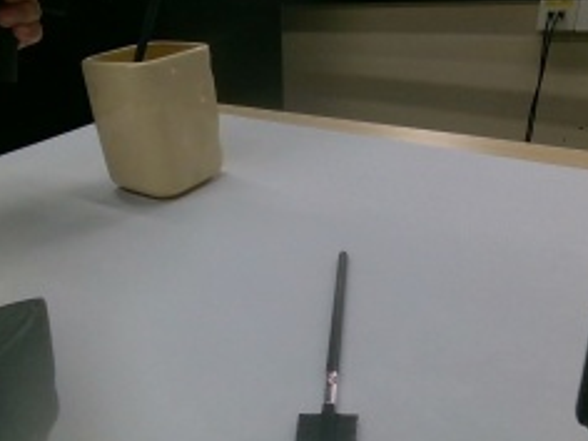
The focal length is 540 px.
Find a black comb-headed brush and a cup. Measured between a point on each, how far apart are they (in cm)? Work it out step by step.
Black comb-headed brush: at (327, 439), depth ≈ 21.8 cm
Cup: at (150, 95), depth ≈ 40.0 cm
Offset across the image ≈ 23.0 cm
Depth offset = 40.0 - 21.8 = 18.2 cm
Total distance = √(offset across the image² + depth offset²) = √(23.0² + 18.2²) = 29.3 cm
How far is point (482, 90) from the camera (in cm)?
144.3
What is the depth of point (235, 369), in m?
0.264
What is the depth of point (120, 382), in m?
0.266
